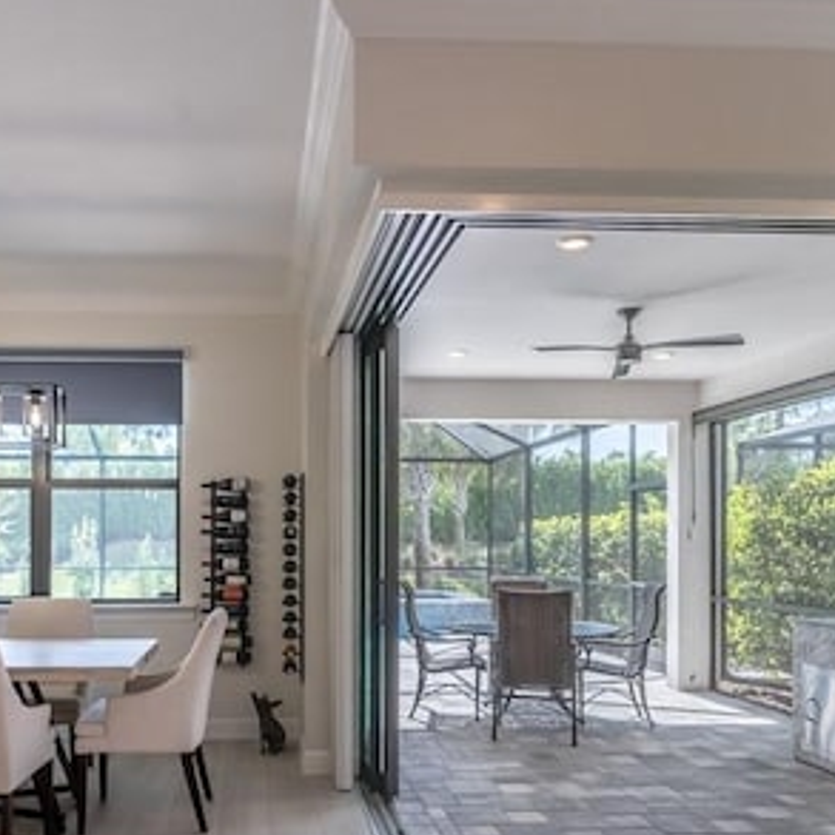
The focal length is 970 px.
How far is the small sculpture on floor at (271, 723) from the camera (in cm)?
538.7
